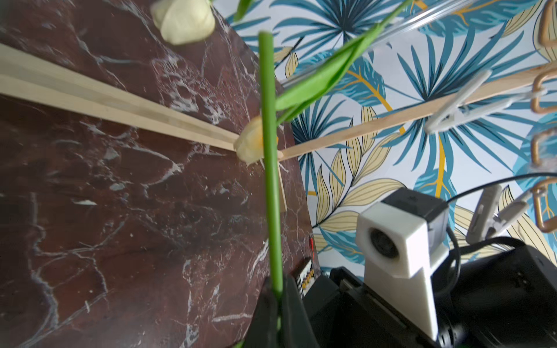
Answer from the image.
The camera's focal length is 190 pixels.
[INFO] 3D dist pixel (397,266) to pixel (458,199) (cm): 67.8
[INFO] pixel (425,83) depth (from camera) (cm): 64.3
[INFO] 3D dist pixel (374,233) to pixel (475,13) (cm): 88.2
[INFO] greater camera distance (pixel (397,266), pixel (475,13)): pixel (475,13)
